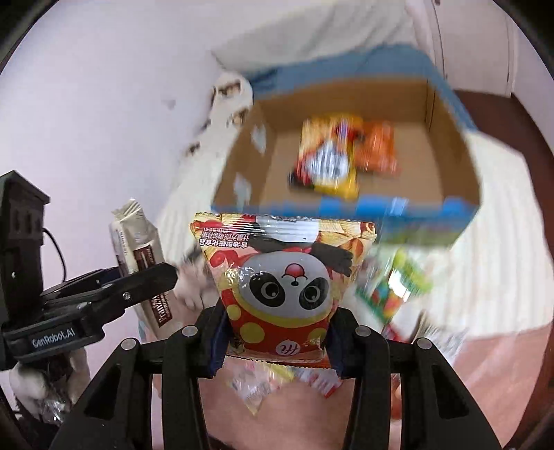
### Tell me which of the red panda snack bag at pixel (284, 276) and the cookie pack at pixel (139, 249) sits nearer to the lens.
The red panda snack bag

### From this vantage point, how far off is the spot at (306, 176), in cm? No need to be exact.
33 cm

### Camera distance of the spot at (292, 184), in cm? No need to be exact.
35 cm

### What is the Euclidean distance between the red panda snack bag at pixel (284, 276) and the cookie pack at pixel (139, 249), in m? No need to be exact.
0.11 m

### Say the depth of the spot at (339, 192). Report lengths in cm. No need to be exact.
31 cm

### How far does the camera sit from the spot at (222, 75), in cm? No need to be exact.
122 cm

